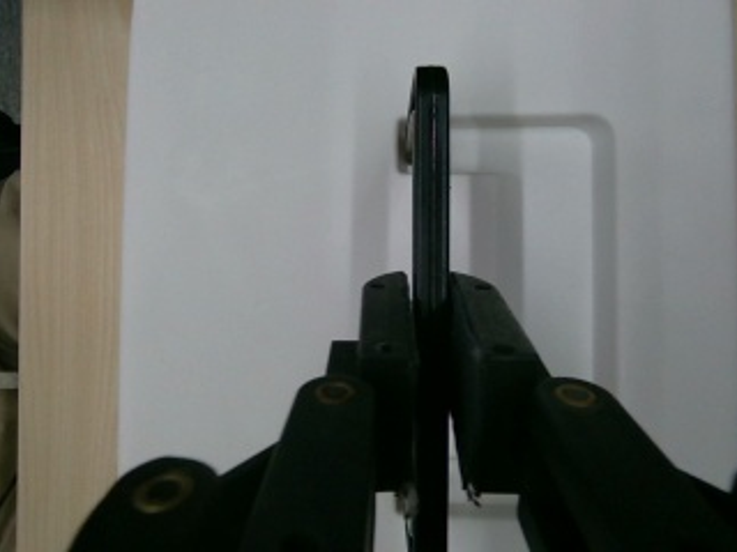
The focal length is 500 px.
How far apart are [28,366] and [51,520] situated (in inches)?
3.73

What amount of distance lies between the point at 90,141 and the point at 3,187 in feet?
0.543

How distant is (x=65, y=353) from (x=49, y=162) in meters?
0.119

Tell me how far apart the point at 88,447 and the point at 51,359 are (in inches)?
2.29

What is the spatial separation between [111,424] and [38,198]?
0.147 meters

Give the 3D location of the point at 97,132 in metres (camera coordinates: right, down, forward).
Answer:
(-0.167, -0.089, 0.310)

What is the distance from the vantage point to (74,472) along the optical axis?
30.4 cm

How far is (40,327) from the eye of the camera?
309mm

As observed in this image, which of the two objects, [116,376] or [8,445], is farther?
[8,445]

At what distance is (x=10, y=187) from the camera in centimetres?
40.9

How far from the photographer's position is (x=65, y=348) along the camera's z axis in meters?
0.307

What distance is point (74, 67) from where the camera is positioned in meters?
0.312

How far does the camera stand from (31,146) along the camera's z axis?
1.027 feet

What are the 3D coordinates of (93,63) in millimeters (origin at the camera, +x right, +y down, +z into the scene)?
(-171, -133, 311)

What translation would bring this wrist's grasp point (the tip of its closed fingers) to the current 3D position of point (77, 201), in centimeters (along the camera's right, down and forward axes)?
(-19.0, -5.3, 19.7)

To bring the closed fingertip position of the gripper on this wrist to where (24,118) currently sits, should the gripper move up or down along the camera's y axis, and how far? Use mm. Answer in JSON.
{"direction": "up", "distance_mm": 105}

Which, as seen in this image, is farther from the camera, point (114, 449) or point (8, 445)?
point (8, 445)

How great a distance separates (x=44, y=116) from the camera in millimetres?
313

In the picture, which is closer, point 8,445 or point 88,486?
point 88,486

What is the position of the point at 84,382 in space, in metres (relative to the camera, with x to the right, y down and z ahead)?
(-0.173, 0.065, 0.306)

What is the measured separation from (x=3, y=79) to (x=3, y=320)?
90.2cm

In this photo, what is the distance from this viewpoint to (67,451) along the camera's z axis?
305mm

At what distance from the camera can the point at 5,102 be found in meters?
1.031

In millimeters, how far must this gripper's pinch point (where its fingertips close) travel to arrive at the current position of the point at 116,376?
257
